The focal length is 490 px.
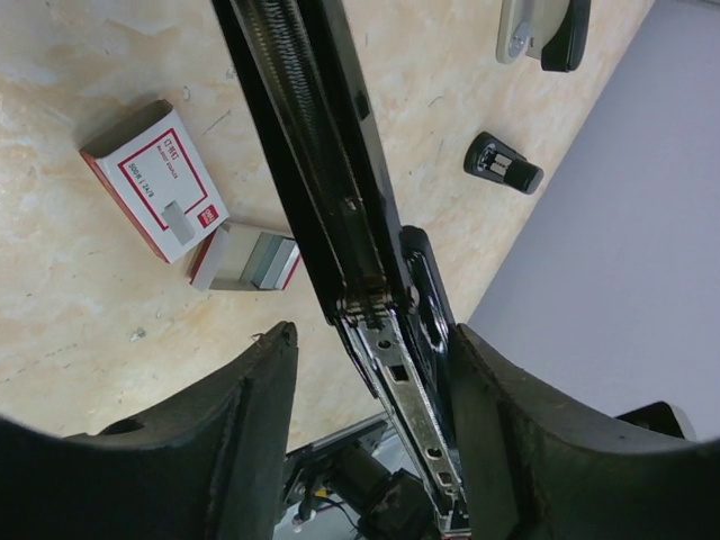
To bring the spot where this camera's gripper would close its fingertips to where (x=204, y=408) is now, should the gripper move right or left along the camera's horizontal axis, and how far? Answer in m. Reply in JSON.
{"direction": "left", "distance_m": 0.030}

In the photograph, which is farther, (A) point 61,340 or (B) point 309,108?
(A) point 61,340

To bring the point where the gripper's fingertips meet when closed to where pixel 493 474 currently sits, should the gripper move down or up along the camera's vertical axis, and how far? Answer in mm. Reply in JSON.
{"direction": "down", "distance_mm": 17}

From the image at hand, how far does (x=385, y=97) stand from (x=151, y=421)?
0.920 feet

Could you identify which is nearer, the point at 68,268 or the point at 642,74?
the point at 68,268

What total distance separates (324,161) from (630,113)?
77.8 centimetres

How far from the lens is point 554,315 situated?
775mm

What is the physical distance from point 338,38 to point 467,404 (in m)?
0.081

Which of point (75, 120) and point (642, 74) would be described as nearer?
point (75, 120)

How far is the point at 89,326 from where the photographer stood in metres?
0.235

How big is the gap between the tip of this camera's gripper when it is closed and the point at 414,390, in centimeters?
2.3

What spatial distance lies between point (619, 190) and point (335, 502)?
2.021 feet

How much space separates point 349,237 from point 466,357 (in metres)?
0.040

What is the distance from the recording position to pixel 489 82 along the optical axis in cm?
41.6

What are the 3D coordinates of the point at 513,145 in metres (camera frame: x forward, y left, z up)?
(0.532, -0.170, 0.137)

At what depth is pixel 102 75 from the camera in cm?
18.1

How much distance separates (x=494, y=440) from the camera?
0.086m

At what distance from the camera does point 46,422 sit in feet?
0.809

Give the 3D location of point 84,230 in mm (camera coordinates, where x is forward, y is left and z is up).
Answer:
(208, 117, 17)

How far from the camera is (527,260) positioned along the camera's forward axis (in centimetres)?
79.9

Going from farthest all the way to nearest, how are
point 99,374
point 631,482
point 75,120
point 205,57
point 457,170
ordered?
1. point 457,170
2. point 99,374
3. point 205,57
4. point 75,120
5. point 631,482

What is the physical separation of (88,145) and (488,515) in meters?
0.189

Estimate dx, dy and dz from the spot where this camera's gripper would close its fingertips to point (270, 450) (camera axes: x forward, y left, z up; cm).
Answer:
(-4.5, 2.3, -1.9)

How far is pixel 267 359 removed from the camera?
4.30 inches

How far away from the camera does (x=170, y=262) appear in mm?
238

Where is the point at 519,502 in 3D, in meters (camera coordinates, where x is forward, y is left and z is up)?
(0.071, -0.024, -0.035)

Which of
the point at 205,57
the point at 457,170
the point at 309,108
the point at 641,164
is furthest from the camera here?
the point at 641,164
